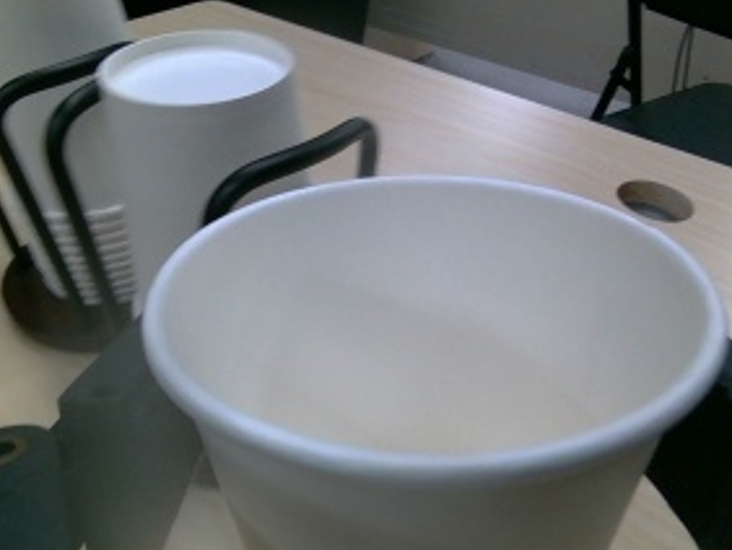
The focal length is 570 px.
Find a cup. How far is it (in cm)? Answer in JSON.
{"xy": [434, 341], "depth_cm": 9.7}
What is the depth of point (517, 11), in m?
1.509
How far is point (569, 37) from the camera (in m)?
1.449
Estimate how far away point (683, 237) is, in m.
0.342
